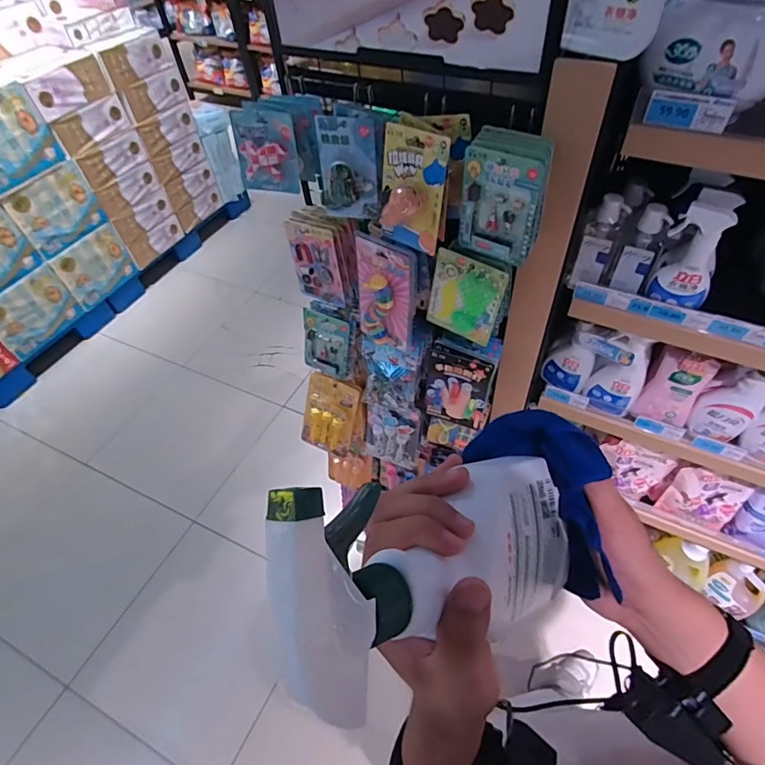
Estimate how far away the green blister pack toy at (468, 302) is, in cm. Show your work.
Opposite edges: (431, 286), (502, 313)
Physical size ≈ 13.1 cm
Size in the image = √((502 - 431)² + (313 - 286)²) = 76 px
Focal length ≈ 460 px
Distance from the camera = focal length × physical size / size in the image = 460 × 13.1 / 76 = 79.3 cm
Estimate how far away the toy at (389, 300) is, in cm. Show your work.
Opposite edges: (376, 238), (378, 345)
Physical size ≈ 19.4 cm
Size in the image = √((378 - 376)² + (345 - 238)²) = 107 px
Distance from the camera = focal length × physical size / size in the image = 460 × 19.4 / 107 = 83.4 cm
